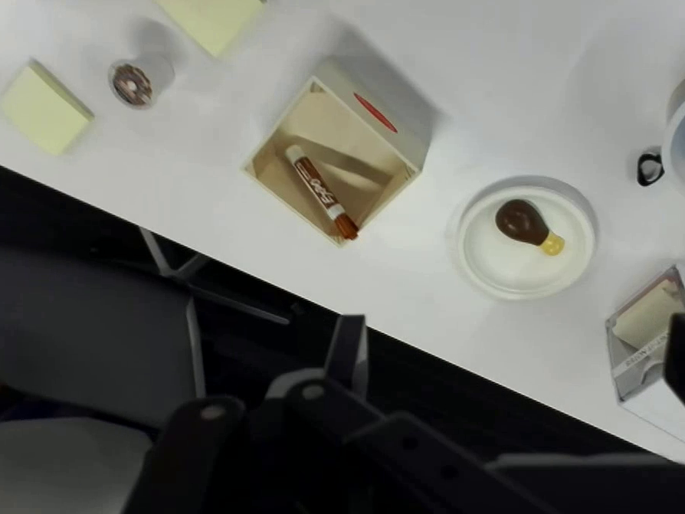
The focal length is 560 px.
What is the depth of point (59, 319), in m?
1.186
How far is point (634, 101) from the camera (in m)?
0.531
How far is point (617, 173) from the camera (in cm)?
57.5
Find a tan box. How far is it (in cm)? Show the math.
Location: (366, 152)
Edge pixels: (295, 211), (382, 102)
Size in the image = sqrt((382 - 295)^2 + (211 - 102)^2) = 139 px
Actual size: about 14.2 cm
Distance from the camera = focal length * actual size / size in the image = 560 * 14.2 / 139 = 57.2 cm
